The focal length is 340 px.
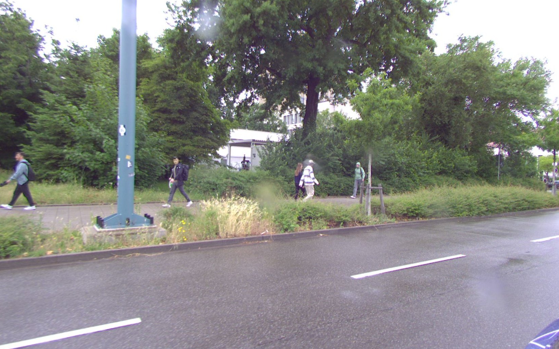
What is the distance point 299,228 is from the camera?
849 centimetres

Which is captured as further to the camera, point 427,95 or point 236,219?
point 427,95

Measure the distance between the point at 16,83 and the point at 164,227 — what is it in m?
17.7

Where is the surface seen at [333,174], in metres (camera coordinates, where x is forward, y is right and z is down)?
(17.39, 2.76, 0.03)

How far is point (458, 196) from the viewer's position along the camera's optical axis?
12542 mm

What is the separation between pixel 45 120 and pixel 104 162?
3.21m

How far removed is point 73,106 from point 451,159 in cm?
2362

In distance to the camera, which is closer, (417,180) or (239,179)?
(239,179)

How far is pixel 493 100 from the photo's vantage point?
88.4 ft

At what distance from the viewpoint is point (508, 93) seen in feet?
86.2

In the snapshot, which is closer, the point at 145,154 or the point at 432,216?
the point at 432,216

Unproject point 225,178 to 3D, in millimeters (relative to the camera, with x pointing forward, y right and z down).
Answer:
(14469, -2319, 178)

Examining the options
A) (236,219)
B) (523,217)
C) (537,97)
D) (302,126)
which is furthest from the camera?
(537,97)

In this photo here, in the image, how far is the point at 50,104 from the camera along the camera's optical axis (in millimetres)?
14994

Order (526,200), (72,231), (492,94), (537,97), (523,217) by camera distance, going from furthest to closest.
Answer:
(492,94)
(537,97)
(526,200)
(523,217)
(72,231)

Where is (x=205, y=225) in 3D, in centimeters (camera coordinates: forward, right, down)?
(751, -166, 111)

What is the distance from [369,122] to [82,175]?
12386mm

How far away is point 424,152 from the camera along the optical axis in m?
21.9

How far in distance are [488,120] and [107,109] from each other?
85.4 ft

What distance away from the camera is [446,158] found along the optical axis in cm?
2387

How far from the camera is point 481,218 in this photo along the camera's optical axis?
1267 cm

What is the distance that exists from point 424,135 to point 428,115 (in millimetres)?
2697

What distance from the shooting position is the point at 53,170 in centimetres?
1486
